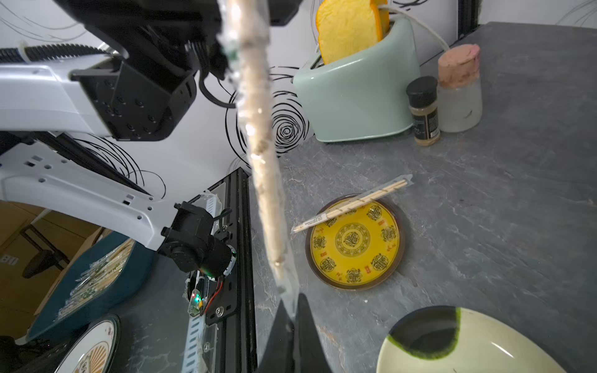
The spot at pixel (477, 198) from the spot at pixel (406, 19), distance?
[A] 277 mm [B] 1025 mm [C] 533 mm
[A]
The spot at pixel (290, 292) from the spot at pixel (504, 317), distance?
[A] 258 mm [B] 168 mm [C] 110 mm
[A]
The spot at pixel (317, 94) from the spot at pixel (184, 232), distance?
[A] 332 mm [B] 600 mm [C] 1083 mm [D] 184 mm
[A]
